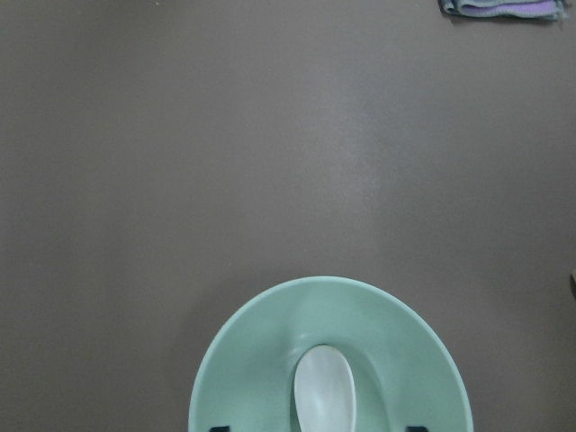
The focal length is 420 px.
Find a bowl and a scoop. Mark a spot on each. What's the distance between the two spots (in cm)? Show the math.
Bowl: pixel (244, 360), depth ~ 23.1 cm
Scoop: pixel (327, 396), depth ~ 24.4 cm
Difference across the image ~ 5.3 cm
Depth difference = 24.4 - 23.1 = 1.3 cm
Straight-line distance = sqrt(difference across the image**2 + depth difference**2) = sqrt(5.3**2 + 1.3**2) = 5.5 cm
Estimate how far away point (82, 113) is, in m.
0.336
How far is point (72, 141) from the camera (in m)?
0.324
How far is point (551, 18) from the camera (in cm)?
40.8
